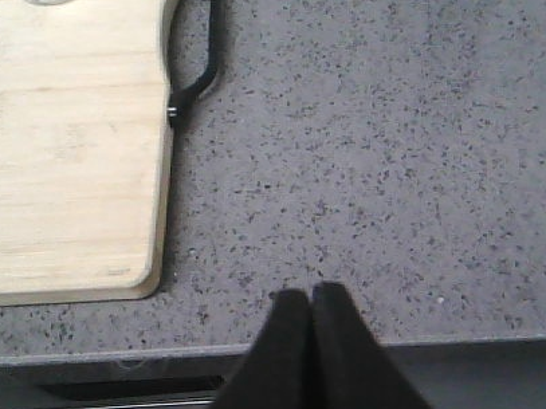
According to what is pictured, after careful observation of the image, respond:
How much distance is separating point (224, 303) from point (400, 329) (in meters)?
0.073

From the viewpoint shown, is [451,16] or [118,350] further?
[451,16]

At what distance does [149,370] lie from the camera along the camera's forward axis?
29.3 cm

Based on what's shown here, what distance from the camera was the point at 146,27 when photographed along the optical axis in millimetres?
332

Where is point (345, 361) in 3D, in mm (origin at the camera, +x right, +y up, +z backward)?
(10, -21, -89)

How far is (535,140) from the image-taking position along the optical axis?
302 millimetres

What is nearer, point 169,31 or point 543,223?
point 543,223

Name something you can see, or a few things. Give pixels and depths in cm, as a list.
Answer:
- speckled counter (460,105): 31.5 cm
- black handle (215,34): 34.0 cm

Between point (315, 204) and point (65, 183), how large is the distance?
0.361 feet

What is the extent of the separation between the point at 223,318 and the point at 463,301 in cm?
10.0

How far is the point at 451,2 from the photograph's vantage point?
34.4 centimetres

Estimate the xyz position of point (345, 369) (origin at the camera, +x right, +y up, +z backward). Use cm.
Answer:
(1.0, -2.1, -8.7)

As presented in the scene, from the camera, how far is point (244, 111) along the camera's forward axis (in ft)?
1.065

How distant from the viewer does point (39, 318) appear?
0.943ft

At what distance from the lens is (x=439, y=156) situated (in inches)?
11.92

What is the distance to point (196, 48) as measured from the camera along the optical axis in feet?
1.129

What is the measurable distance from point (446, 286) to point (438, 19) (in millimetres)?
148

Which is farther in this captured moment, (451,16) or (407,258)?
(451,16)
